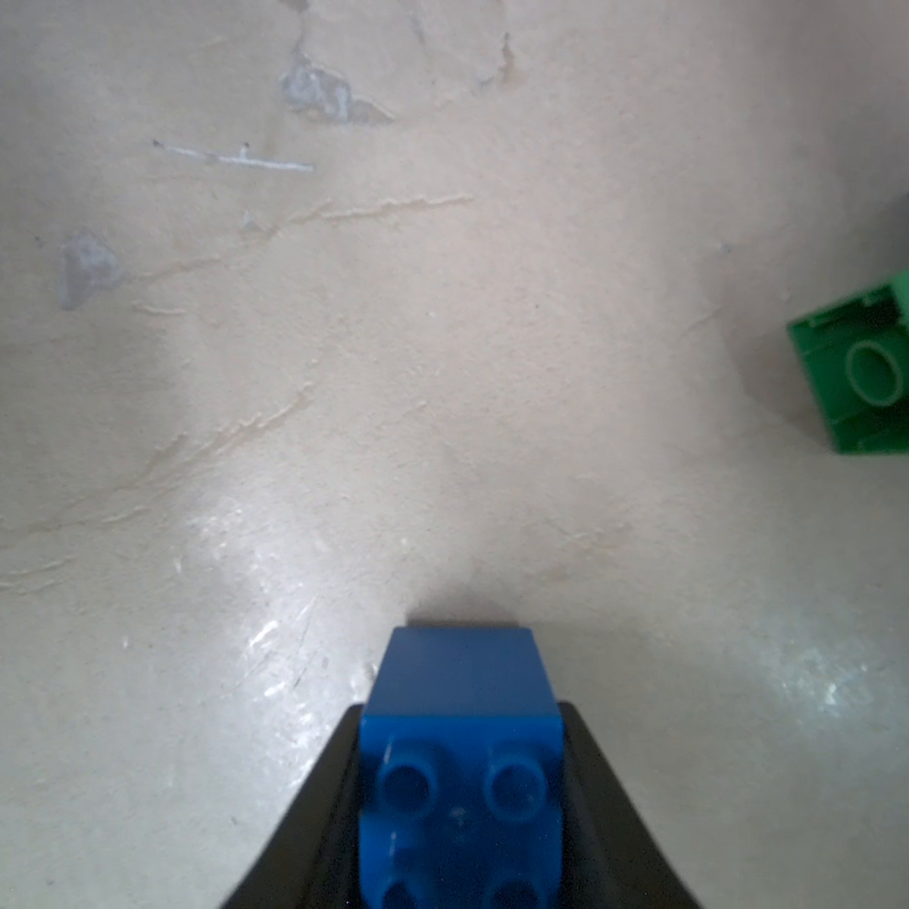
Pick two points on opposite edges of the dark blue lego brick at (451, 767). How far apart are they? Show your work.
Physical span ≈ 3.1 cm
Opposite edges: (360, 767), (560, 769)
Apparent span = √((560 − 360)² + (769 − 767)²) = 200 px
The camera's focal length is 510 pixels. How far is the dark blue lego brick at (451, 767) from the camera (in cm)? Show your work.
Distance = focal length × physical span ÷ apparent span = 510 × 3.1 ÷ 200 = 7.9 cm
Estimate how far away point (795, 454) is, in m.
0.121
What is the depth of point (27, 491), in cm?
12.5
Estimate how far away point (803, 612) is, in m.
0.120
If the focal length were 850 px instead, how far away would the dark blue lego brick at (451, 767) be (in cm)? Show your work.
Distance = focal length × physical span ÷ apparent span = 850 × 3.1 ÷ 200 = 13.2 cm
